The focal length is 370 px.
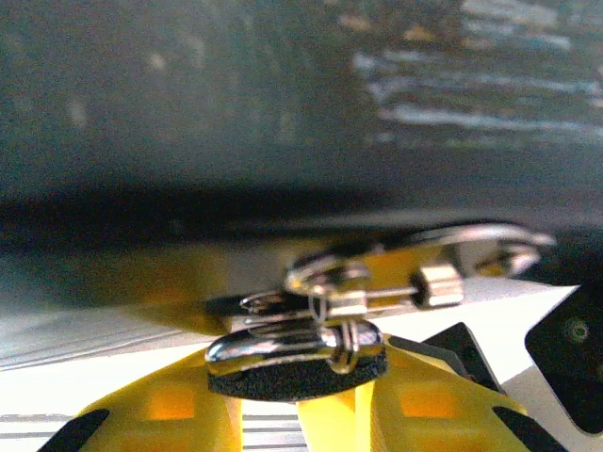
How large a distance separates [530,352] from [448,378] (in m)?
0.097

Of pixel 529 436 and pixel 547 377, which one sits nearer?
pixel 529 436

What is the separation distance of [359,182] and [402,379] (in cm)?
4.9

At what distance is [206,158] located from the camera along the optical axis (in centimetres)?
3.5

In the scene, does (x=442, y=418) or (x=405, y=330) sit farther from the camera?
(x=405, y=330)

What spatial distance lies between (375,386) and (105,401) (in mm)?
50

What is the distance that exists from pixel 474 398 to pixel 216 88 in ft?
0.218

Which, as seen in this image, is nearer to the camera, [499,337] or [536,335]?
[536,335]

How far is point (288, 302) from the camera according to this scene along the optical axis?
0.064 meters

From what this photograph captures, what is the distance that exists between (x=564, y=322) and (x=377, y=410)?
0.360ft

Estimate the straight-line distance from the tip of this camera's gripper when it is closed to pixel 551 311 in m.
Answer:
0.109

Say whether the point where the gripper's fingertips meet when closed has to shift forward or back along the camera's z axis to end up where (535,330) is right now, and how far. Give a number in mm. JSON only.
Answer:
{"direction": "forward", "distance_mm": 52}

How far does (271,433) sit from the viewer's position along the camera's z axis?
0.381 m

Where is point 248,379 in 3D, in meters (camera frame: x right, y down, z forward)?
(-0.008, 0.027, 0.066)

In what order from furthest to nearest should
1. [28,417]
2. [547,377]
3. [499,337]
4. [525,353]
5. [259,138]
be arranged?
1. [525,353]
2. [499,337]
3. [28,417]
4. [547,377]
5. [259,138]

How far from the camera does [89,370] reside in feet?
0.889

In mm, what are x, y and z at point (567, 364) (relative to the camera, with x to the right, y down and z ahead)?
(98, 49, 131)

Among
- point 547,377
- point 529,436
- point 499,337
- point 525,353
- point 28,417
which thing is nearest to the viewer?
point 529,436

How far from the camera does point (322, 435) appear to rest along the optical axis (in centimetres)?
10.9

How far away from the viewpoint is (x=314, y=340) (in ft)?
0.206

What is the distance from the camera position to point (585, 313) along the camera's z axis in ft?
0.428

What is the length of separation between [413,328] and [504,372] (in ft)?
0.711

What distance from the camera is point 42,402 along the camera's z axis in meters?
0.274

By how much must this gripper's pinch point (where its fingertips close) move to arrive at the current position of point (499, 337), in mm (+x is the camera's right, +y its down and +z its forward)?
(236, 93, 333)

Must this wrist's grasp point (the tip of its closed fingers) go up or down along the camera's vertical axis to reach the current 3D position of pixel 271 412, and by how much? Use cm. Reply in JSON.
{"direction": "down", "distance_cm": 15.1}

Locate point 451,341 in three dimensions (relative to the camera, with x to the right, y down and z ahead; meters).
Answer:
(0.074, 0.054, 0.174)

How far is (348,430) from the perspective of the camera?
10.6cm
